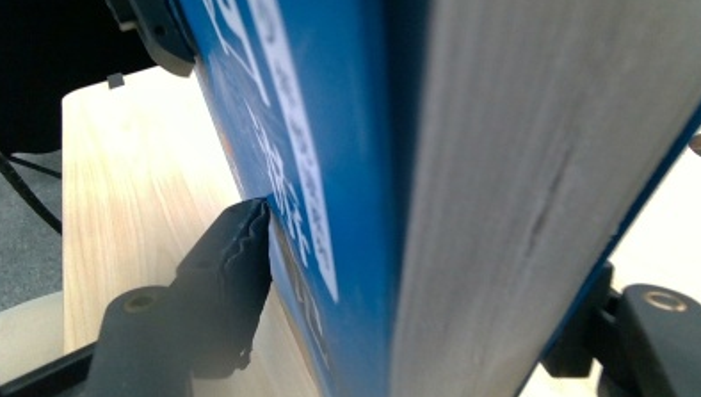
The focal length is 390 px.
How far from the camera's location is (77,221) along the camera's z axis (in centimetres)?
33.1

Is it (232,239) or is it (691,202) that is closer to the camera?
(232,239)

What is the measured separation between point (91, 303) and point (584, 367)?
300 mm

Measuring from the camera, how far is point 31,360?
0.308 m

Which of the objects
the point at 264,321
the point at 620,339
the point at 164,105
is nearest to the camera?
the point at 620,339

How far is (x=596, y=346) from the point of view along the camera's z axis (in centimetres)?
7.4

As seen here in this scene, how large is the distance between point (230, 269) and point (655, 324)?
72mm

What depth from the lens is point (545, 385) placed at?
0.678ft

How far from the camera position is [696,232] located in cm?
27.2

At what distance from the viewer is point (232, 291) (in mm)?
73

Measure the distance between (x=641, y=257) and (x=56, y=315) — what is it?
48.0cm

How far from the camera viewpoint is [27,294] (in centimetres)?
107.8

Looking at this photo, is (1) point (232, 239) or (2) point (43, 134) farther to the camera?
(2) point (43, 134)

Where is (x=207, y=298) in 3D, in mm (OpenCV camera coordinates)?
(-25, 17, 66)

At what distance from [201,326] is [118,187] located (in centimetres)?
35.9

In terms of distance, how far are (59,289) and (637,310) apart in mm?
1369

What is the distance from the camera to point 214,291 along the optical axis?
0.067 meters

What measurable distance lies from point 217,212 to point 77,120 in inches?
11.41

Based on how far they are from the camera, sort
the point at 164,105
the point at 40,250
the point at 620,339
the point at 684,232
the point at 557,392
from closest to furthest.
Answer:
1. the point at 620,339
2. the point at 557,392
3. the point at 684,232
4. the point at 164,105
5. the point at 40,250

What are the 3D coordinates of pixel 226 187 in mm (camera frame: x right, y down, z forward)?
(-112, -10, 348)

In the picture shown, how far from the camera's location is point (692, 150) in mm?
338

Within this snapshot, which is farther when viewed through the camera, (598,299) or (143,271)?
(143,271)

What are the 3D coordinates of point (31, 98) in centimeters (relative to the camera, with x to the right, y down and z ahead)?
(-83.4, -26.0, 98.8)
